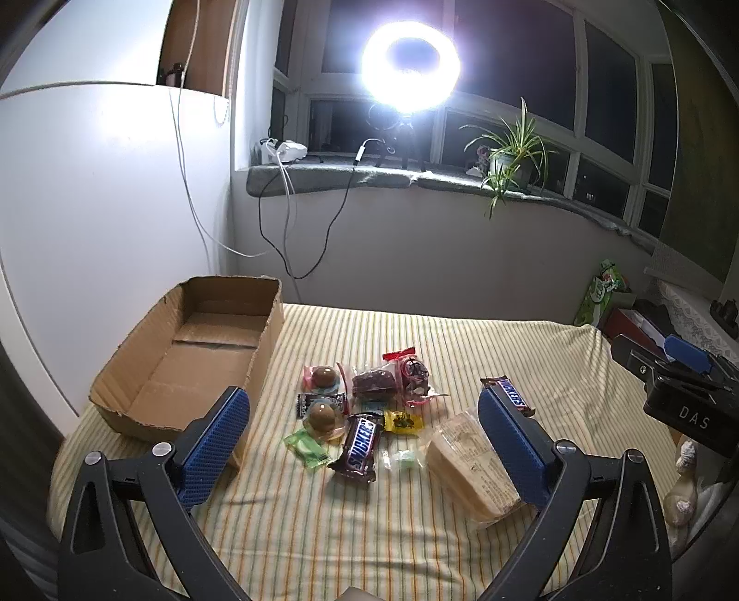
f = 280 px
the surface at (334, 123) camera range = 1244 millimetres
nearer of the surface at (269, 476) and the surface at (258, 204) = the surface at (269, 476)
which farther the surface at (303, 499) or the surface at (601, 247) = the surface at (601, 247)
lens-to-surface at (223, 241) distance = 665 millimetres
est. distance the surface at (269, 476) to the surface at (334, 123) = 1509 millimetres
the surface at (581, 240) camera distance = 716 millimetres
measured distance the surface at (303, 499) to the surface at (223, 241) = 658 millimetres
